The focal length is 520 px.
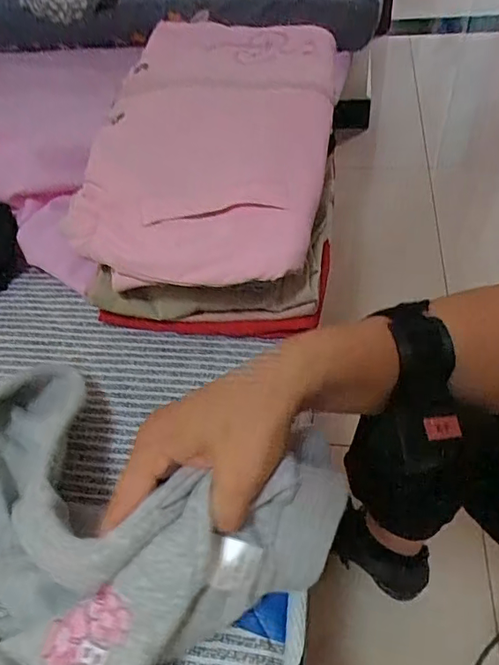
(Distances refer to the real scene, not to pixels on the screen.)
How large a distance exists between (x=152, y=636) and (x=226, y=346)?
0.814 ft

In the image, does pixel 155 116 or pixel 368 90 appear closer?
pixel 155 116

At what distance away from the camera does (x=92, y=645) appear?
10.04 inches

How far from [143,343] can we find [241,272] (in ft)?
0.462

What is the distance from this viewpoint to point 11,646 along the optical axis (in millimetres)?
293

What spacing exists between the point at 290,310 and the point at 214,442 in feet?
0.641

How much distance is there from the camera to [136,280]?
0.411 m

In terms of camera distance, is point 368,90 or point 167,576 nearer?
point 167,576

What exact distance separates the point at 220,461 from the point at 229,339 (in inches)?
8.37

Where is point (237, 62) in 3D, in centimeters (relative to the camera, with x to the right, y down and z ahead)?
(-1.1, -26.0, 50.2)

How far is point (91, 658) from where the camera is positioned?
0.838 ft

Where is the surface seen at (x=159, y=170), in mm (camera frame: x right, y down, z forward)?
(-79, -141, 455)

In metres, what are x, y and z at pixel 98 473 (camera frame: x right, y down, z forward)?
(-0.113, 0.105, 0.391)

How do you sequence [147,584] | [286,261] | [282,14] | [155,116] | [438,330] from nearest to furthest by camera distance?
[147,584] → [438,330] → [286,261] → [155,116] → [282,14]

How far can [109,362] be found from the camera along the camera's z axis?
18.14 inches

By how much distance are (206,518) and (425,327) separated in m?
0.163

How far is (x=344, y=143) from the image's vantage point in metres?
1.374

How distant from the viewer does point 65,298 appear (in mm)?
513

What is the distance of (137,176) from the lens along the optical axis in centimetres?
44.6

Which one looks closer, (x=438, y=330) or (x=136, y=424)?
(x=438, y=330)

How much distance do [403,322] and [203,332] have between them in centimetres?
20.6

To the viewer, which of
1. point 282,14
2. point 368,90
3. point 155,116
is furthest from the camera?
point 368,90

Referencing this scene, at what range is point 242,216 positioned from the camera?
0.391 meters
